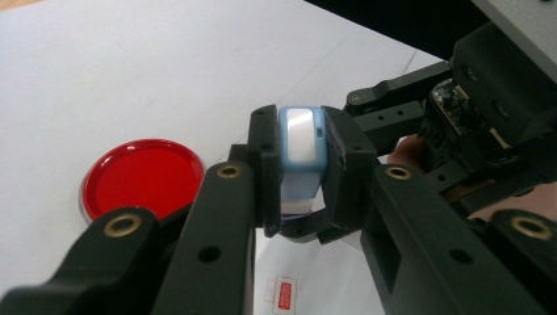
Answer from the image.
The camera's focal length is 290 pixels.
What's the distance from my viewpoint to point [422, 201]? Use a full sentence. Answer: The z-distance from the camera to point [422, 201] is 66 mm.
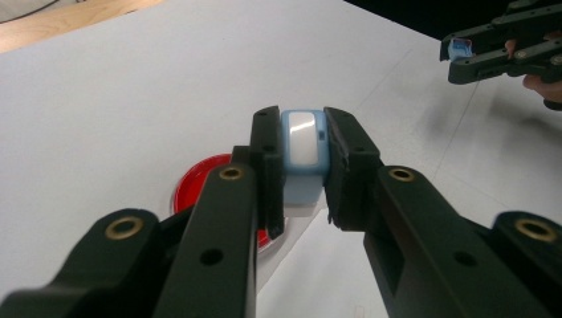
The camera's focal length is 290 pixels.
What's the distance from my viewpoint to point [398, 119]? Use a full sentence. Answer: The z-distance from the camera to point [398, 119] is 289 mm.
